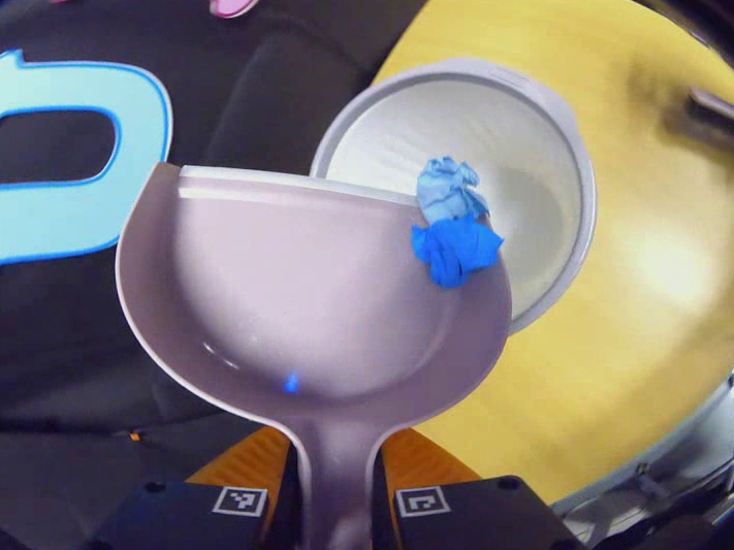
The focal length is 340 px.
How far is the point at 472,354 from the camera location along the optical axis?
14.2cm

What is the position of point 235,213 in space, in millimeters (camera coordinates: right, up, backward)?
(-66, 37, -156)

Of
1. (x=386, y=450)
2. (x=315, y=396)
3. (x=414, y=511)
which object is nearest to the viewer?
(x=414, y=511)

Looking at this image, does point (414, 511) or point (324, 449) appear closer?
point (414, 511)

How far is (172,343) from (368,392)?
0.092 metres

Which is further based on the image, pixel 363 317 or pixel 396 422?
pixel 363 317

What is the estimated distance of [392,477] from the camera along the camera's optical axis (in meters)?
0.082

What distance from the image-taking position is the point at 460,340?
15.4 centimetres

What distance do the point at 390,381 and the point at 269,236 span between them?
3.92 inches

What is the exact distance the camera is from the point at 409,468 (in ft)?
0.285

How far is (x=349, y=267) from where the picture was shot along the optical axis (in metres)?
0.164

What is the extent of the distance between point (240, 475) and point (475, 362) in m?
0.108

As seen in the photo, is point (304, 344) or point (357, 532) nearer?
point (357, 532)

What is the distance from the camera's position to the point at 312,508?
8.6cm

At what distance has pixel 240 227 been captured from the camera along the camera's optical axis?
15.6cm

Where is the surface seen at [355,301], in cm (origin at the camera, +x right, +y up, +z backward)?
(-0.5, -1.5, -16.1)

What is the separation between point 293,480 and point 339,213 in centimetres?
13.9

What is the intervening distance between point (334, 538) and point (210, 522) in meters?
0.055

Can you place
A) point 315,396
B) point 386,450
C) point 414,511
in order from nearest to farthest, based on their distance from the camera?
point 414,511 → point 386,450 → point 315,396

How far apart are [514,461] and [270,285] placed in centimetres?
38.2

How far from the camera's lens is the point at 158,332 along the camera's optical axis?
0.117m

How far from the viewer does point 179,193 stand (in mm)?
151

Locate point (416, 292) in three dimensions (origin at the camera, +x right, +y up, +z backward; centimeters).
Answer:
(2.6, -1.0, -16.8)
